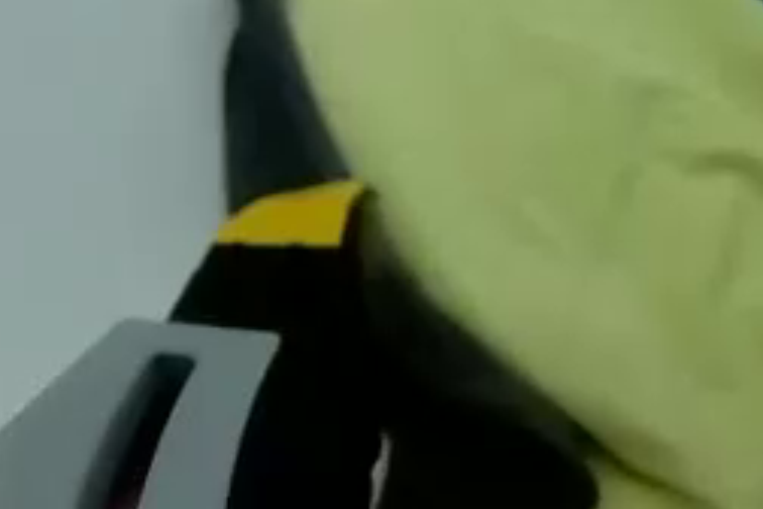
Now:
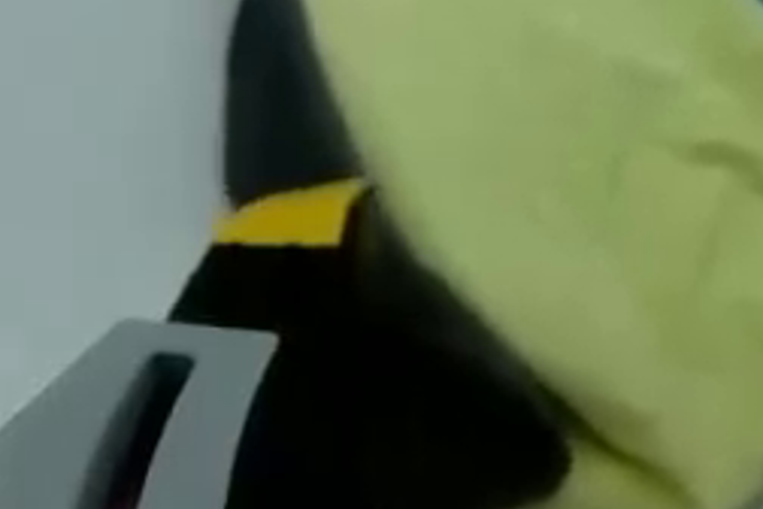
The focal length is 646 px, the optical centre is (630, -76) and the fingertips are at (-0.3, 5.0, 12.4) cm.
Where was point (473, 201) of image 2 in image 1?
[477, 224]
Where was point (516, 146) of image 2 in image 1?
[518, 166]
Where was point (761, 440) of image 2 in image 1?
out of view
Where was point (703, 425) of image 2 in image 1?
[724, 443]
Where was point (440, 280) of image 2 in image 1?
[439, 302]
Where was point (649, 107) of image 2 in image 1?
[650, 114]
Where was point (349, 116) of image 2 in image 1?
[348, 146]
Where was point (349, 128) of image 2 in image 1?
[349, 159]
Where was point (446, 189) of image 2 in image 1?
[445, 207]
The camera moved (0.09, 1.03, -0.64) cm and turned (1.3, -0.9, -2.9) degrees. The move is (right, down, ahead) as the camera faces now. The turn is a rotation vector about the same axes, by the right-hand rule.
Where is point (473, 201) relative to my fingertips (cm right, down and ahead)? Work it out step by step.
In image 1: (477, 224)
Lens distortion: too large to triangulate
Depth ≈ 19.9 cm
Right of the camera ≈ -5.3 cm
Down from the camera ≈ 9.3 cm
From the fingertips = (right, down, depth) - fingertips = (-5.3, 9.3, 19.9) - (-0.3, 5.0, 12.4) = (-5.0, 4.3, 7.5) cm
Is that point where the fingertips would close? no
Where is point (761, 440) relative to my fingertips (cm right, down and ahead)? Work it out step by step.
In image 1: out of view, so can't triangulate
Depth ≈ 14.1 cm
Right of the camera ≈ 3.8 cm
Down from the camera ≈ 15.1 cm
From the fingertips = (right, down, depth) - fingertips = (3.8, 15.1, 14.1) - (-0.3, 5.0, 12.4) = (4.1, 10.1, 1.7) cm
Is that point where the fingertips would close? no
